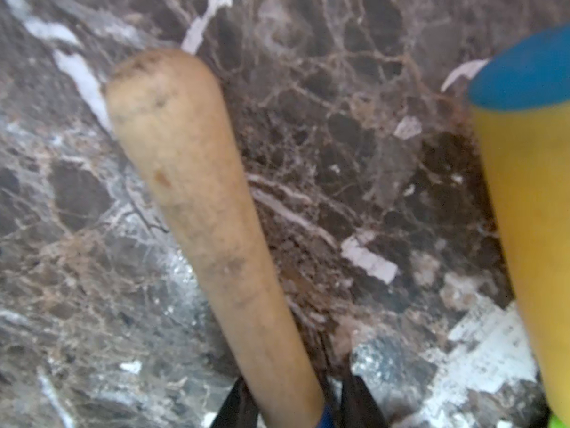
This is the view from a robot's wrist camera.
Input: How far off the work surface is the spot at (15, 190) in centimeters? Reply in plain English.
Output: It's 0.0 cm up.
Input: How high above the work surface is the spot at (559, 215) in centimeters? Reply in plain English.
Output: Its height is 3.1 cm.
